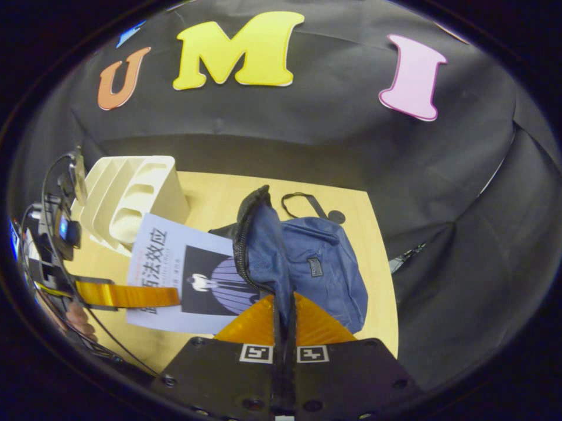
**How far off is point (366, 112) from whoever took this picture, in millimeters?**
387 mm

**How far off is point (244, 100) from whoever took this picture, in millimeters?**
420 mm

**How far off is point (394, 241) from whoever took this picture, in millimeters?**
729 mm

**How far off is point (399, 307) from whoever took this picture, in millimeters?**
710 mm

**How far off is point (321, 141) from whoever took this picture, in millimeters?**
486 mm

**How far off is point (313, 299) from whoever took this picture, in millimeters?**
342 mm

